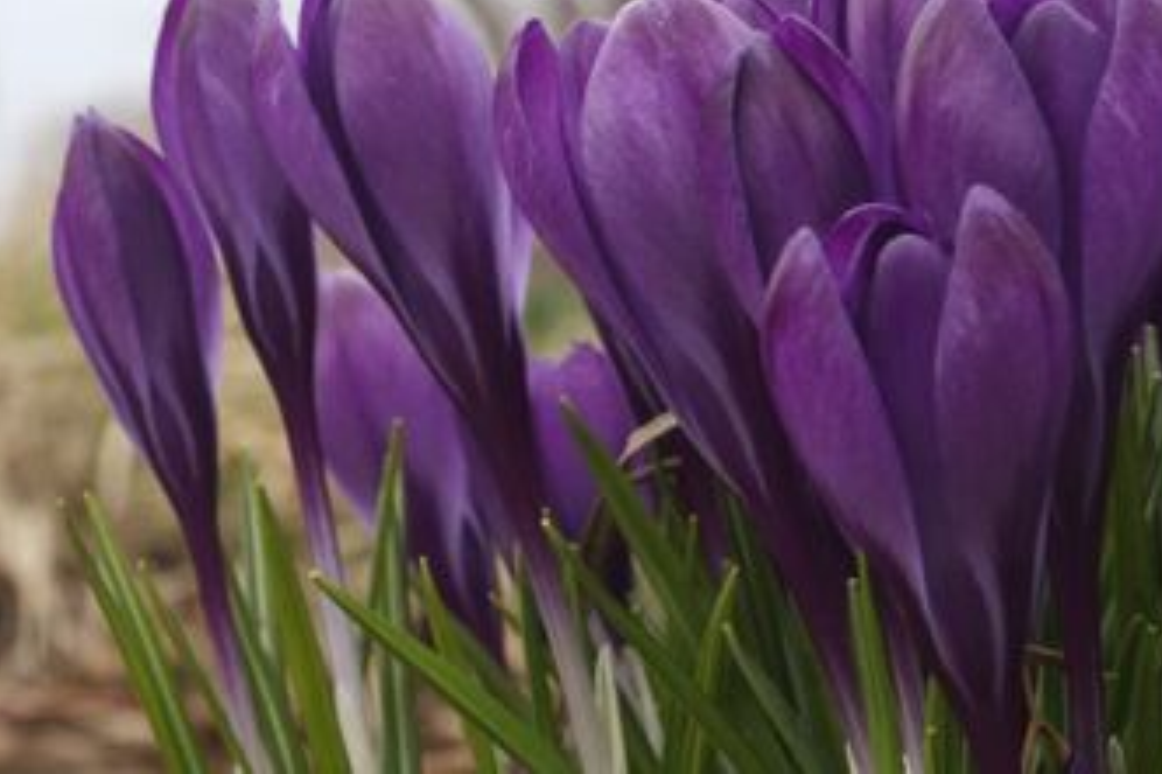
> Tell me the distance from the camera to the purple crocus flower located at (666, 250). (Unit: cm) A rough figure will do. Format: JSON
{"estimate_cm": 41}
> At what distance from the camera does the purple petal located at (663, 211) appear? (Unit: cm) A rough figure will do. Format: JSON
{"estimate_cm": 41}
